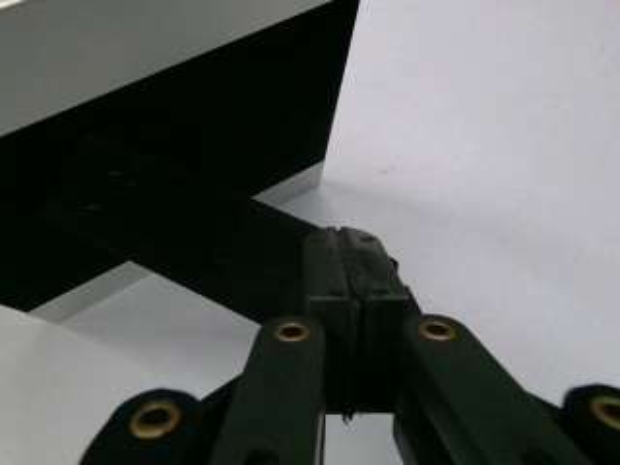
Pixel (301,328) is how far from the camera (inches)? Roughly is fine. I'd say 3 inches.
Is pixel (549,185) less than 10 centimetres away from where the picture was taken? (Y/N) N
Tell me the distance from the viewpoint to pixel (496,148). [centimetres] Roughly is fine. About 26 centimetres.
